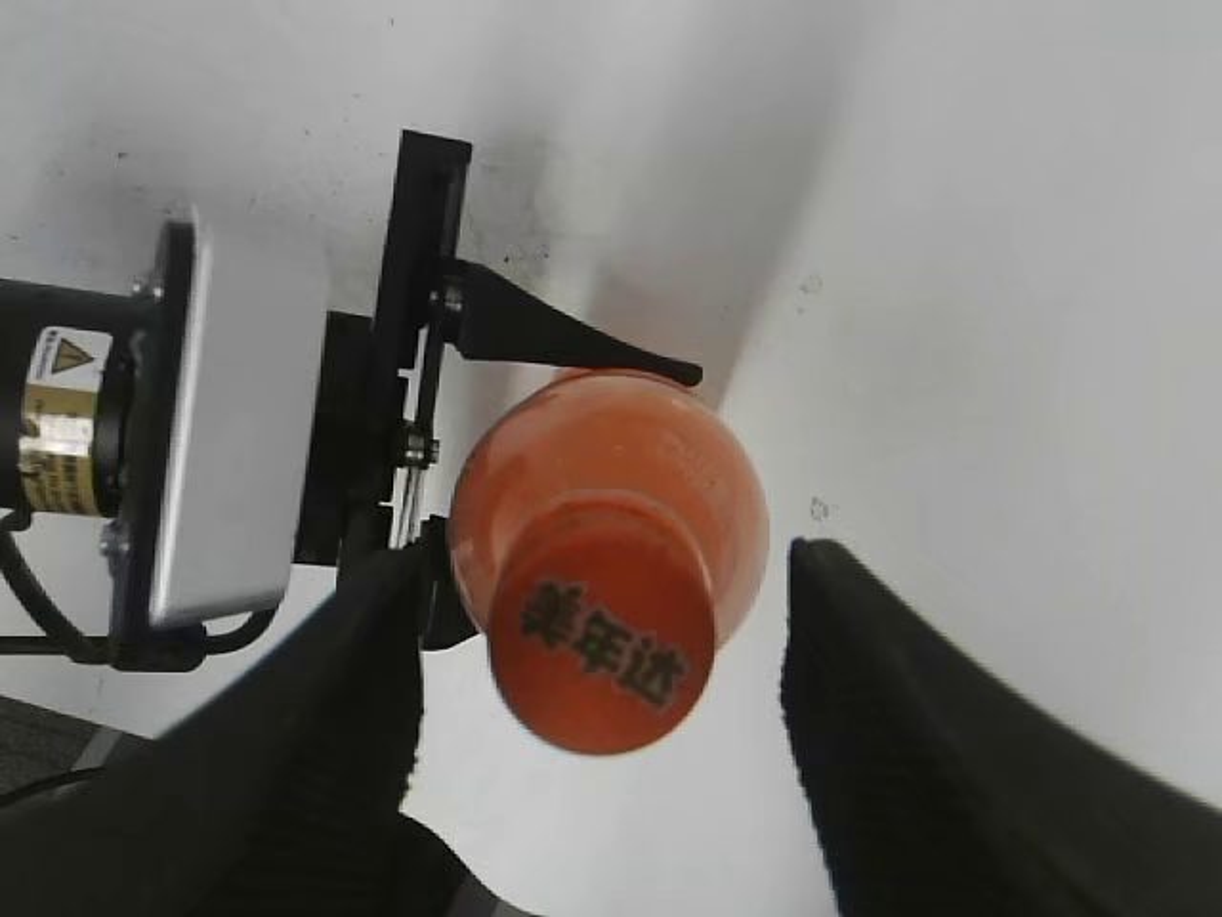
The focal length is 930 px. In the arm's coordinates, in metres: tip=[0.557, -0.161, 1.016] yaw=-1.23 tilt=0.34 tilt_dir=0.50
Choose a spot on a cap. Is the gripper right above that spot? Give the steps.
Cap: pixel (602, 640)
Going straight down, the gripper lands at: (606, 620)
Offset right in the picture ≈ 0.000 m
Offset up in the picture ≈ 0.002 m
Picture right, in the arm's axes = (cos(yaw), sin(yaw)) = (cos(-1.23), sin(-1.23)) = (0.334, -0.942)
Picture up, in the arm's axes = (-sin(yaw), cos(yaw)) = (0.942, 0.334)
Move = offset right × picture right + offset up × picture up = 0.000 × (0.334, -0.942) + 0.002 × (0.942, 0.334) = (0.002, 0.001) m
New position = tip + move = (0.557, -0.161) + (0.002, 0.001) = (0.559, -0.160) m
Distance to move = √(0.002² + 0.001²) = 0.002 m
Lined up (within 0.02 m)? 0.002 < 0.02, so yes
